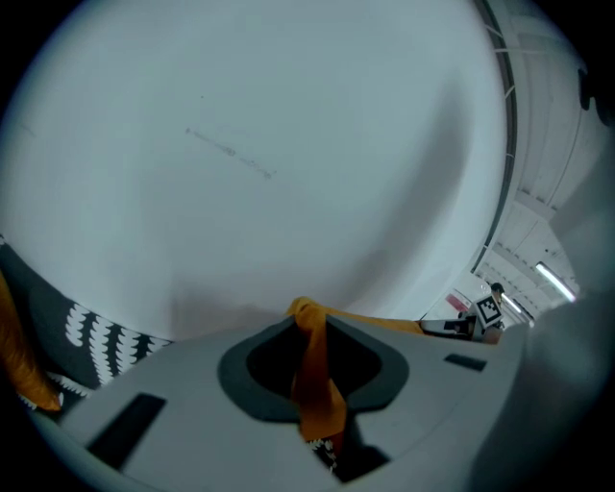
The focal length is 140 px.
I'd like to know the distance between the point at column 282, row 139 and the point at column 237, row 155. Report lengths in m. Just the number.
0.047
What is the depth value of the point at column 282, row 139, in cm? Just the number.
12.8
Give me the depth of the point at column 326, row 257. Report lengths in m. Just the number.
0.227
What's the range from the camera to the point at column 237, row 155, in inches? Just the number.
4.7
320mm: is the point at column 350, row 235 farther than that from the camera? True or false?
false
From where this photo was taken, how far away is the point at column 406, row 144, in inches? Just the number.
7.0
